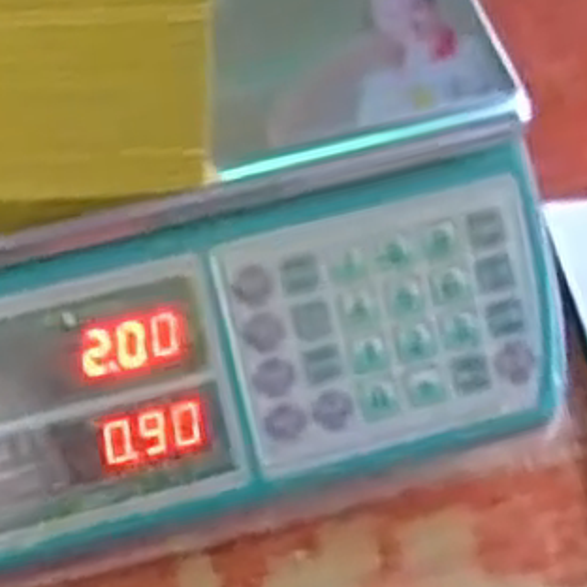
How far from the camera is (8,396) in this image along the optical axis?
1.410 ft

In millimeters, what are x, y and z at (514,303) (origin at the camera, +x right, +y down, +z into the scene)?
(82, 4, 467)

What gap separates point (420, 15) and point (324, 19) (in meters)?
0.04

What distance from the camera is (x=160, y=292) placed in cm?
43.8

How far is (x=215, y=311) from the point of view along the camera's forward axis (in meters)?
0.44

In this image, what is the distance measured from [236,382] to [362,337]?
0.163ft

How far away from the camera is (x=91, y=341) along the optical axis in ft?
1.43

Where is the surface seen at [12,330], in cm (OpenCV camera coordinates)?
(-9.9, 1.3, 42.9)

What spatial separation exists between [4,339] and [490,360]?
178 millimetres

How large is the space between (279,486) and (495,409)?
0.09m

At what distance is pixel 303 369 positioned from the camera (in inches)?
17.67

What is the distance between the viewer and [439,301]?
1.515 feet

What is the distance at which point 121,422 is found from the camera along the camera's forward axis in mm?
441

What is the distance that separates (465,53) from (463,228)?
65mm

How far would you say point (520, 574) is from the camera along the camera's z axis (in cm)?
47.6

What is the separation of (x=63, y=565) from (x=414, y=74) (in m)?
0.22

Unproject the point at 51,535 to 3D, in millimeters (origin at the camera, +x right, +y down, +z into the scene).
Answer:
(-87, 86, 438)

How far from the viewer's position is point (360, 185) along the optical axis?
0.45 metres
